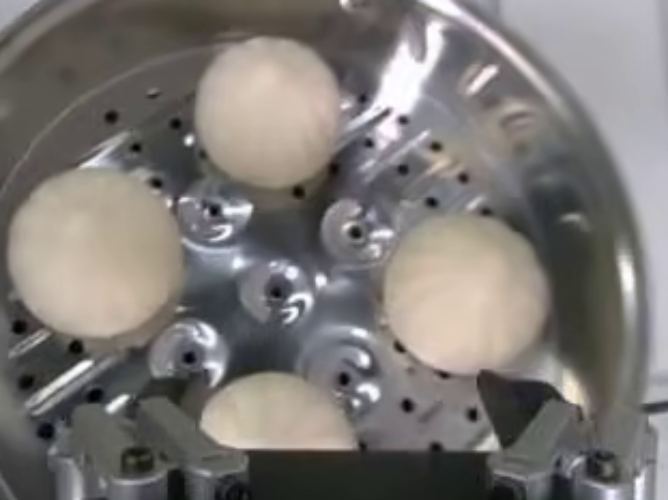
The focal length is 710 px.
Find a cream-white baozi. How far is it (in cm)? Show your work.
Position in the image: (269, 116)
Edge pixels: (268, 37), (268, 187)
Size in pixels = 187 - 37 = 150 px
True size ≈ 7.3 cm
Depth = focal length · true size / size in pixels = 710 · 7.3 / 150 = 34.6 cm
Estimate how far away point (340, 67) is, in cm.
39.1
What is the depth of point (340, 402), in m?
0.325
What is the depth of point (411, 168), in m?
0.375
